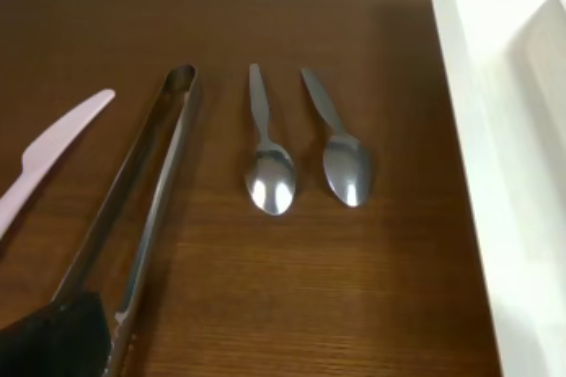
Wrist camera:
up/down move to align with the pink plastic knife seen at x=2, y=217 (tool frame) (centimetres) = 9.1 down
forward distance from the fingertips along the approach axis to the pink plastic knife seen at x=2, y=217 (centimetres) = 15.5
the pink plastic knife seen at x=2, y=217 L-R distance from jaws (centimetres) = 18.8 to the left
